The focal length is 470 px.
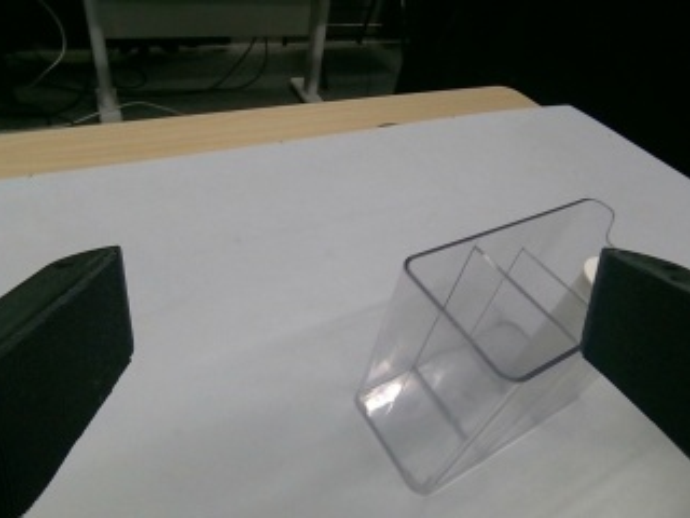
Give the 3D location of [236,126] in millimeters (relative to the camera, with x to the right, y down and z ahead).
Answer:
(-110, -133, 465)

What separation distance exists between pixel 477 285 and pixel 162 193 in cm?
23.8

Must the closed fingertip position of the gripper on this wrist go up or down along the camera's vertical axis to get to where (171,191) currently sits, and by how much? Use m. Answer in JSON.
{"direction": "up", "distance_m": 0.053}

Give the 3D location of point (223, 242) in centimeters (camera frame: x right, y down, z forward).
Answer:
(-8.4, -1.1, 31.8)

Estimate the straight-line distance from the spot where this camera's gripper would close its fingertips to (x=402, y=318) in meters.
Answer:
0.084

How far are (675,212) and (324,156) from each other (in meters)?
0.336

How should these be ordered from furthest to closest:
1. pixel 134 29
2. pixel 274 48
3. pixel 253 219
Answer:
1. pixel 274 48
2. pixel 134 29
3. pixel 253 219

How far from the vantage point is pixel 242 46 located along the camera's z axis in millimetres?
2091

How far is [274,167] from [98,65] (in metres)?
1.337

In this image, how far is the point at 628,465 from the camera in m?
0.254

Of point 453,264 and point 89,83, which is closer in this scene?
point 453,264

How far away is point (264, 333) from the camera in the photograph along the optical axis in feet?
0.889

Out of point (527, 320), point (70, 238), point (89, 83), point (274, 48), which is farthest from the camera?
point (274, 48)

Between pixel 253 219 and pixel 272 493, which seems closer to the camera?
pixel 272 493

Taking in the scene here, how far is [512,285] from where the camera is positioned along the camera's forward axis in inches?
9.30

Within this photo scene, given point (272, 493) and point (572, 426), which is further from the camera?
point (572, 426)

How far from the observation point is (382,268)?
0.328 m

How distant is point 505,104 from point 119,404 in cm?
56.9

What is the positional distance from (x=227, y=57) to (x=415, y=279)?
2.080 meters

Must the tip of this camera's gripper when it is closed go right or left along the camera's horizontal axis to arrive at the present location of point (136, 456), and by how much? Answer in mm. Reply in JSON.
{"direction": "left", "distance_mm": 101}

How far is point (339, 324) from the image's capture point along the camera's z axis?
28.6 centimetres

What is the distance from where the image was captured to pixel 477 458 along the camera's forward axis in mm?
219

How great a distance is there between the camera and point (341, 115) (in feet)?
1.700

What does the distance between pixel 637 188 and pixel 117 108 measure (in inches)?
60.56

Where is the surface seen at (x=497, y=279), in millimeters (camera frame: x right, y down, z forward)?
(76, 10, 237)

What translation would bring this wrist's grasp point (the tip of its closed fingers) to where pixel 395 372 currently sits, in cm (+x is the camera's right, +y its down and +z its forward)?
(1.7, 4.8, 9.7)

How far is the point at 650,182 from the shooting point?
1.601 ft
